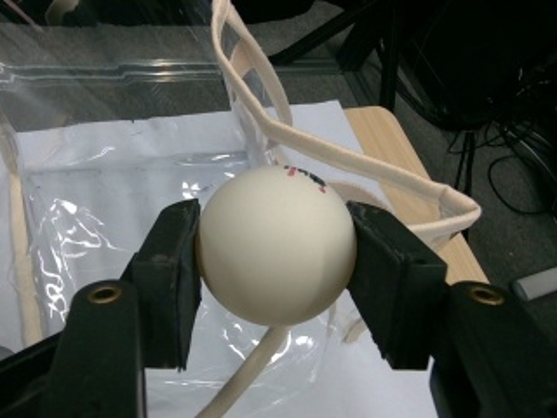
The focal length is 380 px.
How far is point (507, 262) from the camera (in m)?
1.237
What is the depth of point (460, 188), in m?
1.332
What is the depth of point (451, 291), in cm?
6.8
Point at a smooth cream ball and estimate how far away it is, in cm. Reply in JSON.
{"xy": [275, 249], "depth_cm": 7.9}
